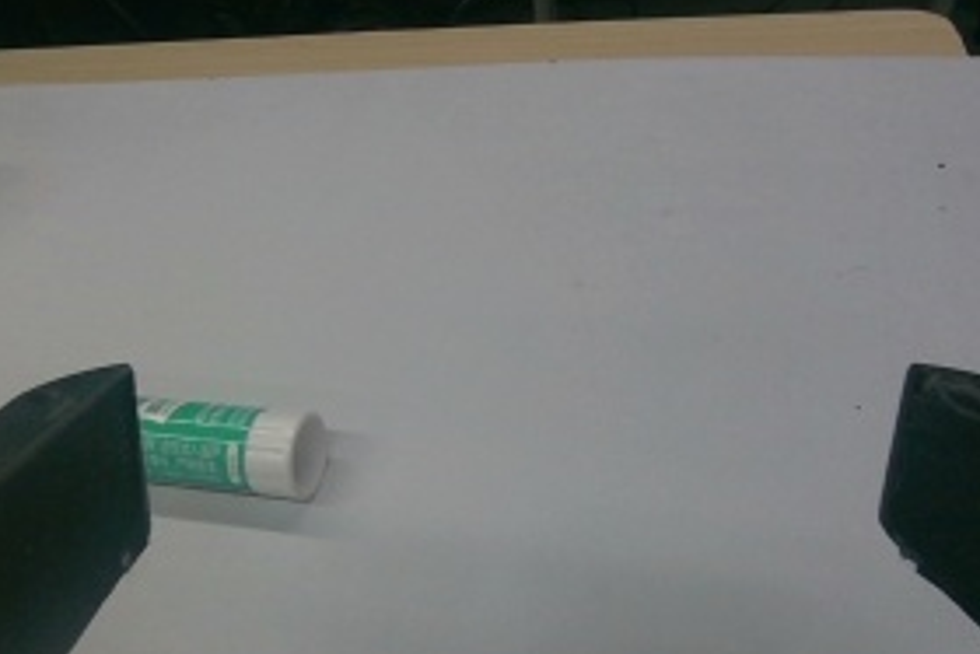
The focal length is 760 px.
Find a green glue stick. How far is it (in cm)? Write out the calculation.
Pixel: (215, 445)
Edge pixels: (225, 491), (234, 408)
Size in pixels = sqrt((234 - 225)^2 + (491 - 408)^2) = 83 px
True size ≈ 2.4 cm
Distance from the camera = focal length * true size / size in pixels = 760 * 2.4 / 83 = 22.0 cm
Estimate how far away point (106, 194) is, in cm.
37.0
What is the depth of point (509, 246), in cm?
29.3
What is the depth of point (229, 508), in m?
0.228
